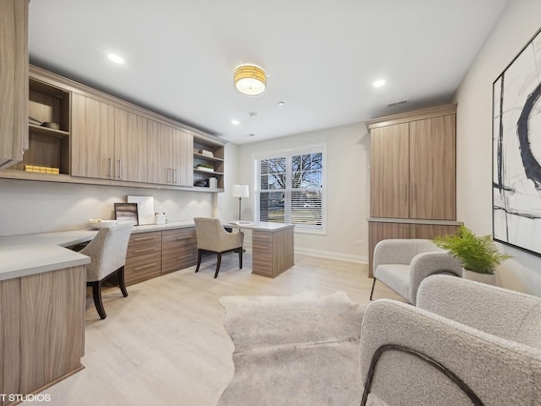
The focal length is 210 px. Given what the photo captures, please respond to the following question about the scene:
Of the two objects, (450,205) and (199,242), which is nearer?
(450,205)

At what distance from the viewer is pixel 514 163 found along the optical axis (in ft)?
4.31

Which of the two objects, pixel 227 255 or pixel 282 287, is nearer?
pixel 282 287

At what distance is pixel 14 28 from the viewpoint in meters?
1.27

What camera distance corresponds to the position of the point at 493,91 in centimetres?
164

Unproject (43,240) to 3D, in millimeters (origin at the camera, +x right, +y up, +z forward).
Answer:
(-2217, -370, 2113)

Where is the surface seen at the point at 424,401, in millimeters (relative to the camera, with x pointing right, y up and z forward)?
(525, -676, 689)

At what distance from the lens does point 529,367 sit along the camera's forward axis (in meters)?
0.48

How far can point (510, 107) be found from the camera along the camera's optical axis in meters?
1.37

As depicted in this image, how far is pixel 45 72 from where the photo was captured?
7.47ft

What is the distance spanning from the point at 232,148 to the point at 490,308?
5.16 metres

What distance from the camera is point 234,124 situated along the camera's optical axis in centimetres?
404

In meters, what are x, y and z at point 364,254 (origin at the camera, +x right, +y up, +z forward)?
(1.77, -0.97, 3.83)

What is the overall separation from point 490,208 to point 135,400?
295 centimetres

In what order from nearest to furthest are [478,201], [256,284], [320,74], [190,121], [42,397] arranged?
[42,397], [478,201], [320,74], [256,284], [190,121]

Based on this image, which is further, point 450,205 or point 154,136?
point 154,136

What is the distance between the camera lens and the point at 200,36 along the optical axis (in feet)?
6.24

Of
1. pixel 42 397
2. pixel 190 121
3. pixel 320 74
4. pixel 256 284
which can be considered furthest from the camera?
pixel 190 121

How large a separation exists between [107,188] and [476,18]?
4.54 metres

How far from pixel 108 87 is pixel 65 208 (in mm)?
1661

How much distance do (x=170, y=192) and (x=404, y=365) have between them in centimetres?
407

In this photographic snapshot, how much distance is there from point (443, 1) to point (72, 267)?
324 cm

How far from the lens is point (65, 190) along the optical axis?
277cm
